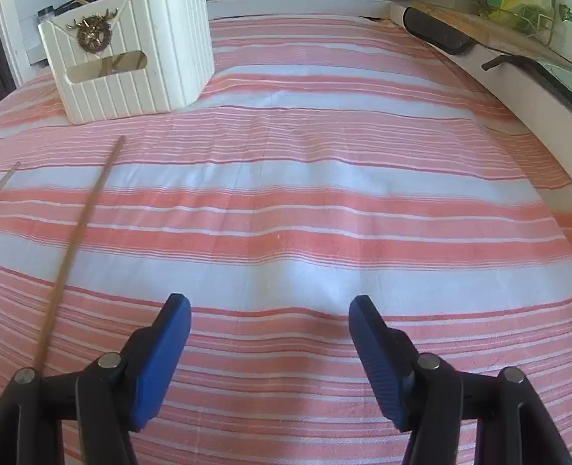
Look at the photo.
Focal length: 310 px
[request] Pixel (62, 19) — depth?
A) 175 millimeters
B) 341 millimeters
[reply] A) 175 millimeters
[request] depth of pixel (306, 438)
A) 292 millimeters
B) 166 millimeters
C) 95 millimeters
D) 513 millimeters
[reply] C) 95 millimeters
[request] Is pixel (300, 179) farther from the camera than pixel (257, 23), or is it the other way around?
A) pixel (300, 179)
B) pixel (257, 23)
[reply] B) pixel (257, 23)
